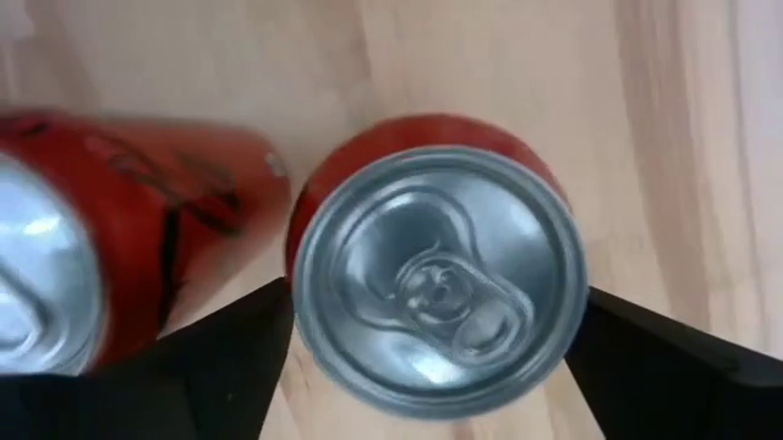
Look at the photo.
**The can near <436, 269> within 0.018 meters of the fingers' ends? True or false?**
false

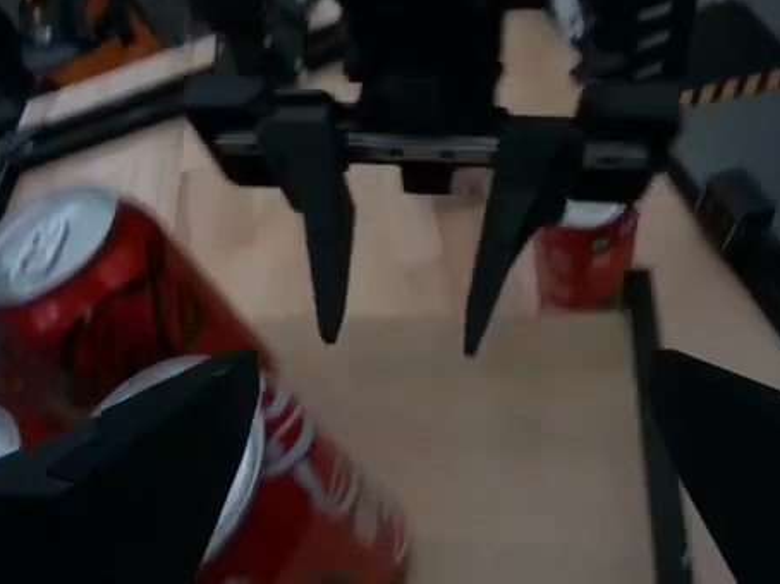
**The red can near <91, 289> within 0.3 meters of the fingers' ends? True or false?**
true

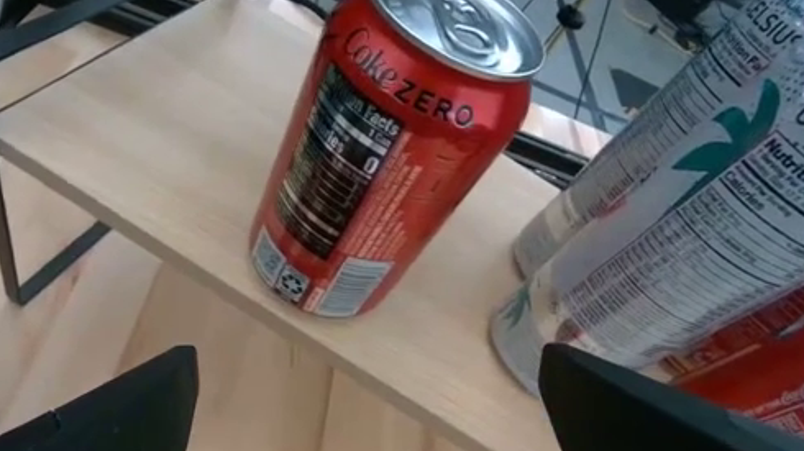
**The white can near <732, 228> within 0.3 meters of the fingers' ends? True or false?**
true

